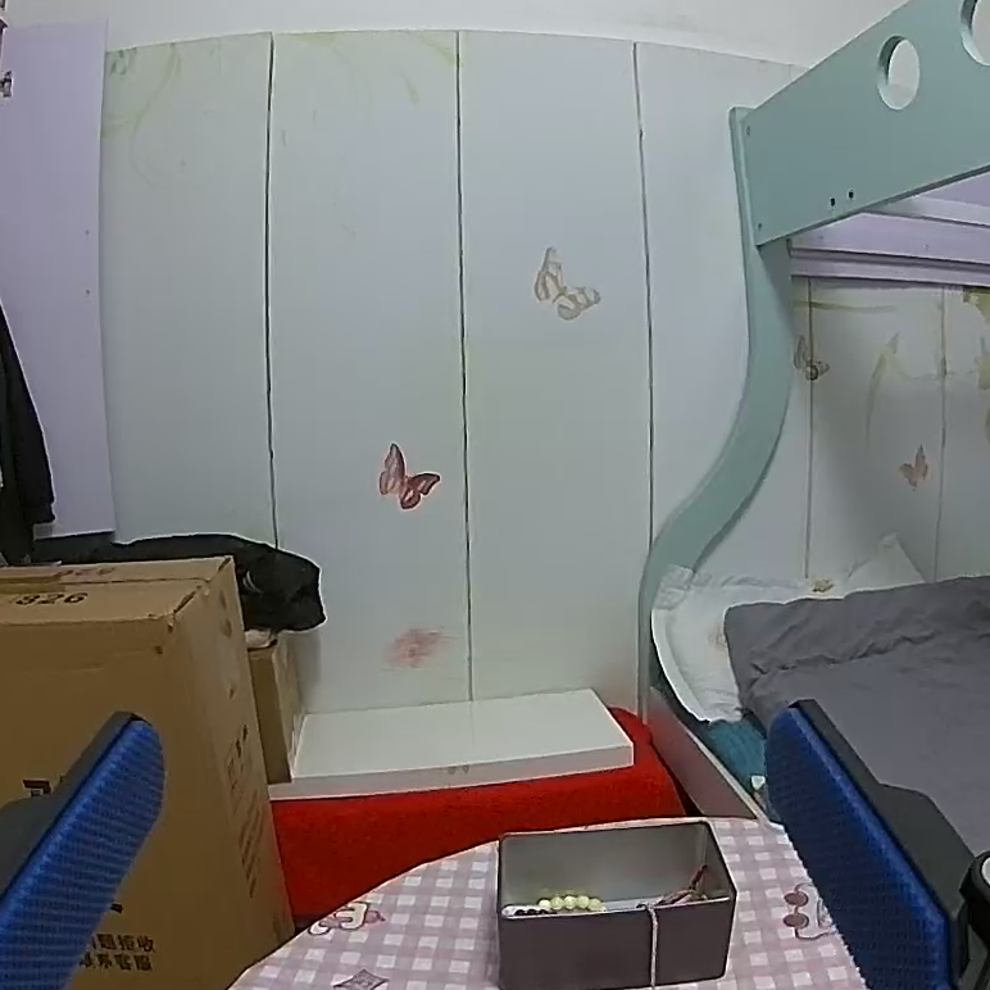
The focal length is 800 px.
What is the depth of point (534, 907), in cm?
48.1
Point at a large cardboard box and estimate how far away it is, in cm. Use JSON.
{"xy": [14, 664], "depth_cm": 85.6}
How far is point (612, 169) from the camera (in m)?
1.563
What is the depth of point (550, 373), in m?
1.604
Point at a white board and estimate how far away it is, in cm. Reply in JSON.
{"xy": [557, 323], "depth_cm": 159.1}
